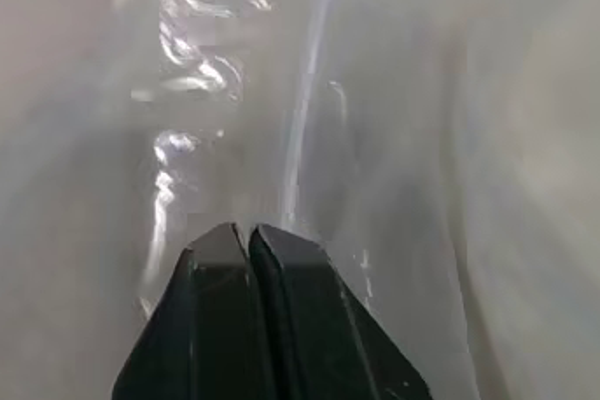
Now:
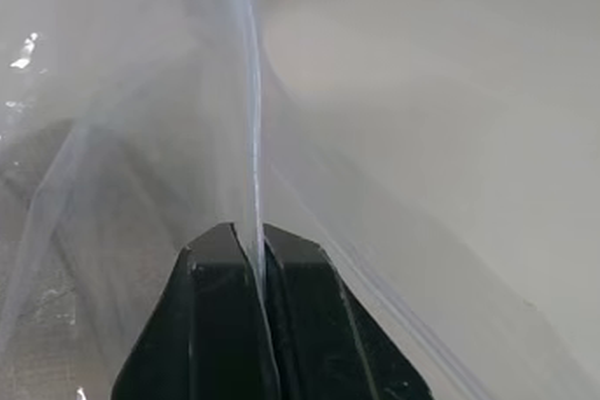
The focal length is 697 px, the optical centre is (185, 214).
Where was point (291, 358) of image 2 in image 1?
on the gripper
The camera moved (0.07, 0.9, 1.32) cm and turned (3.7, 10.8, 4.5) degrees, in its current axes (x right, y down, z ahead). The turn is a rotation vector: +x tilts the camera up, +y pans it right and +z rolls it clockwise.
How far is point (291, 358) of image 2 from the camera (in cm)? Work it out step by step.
In image 1: it moves with the camera, so can't triangulate
Estimated depth ≈ 6.6 cm
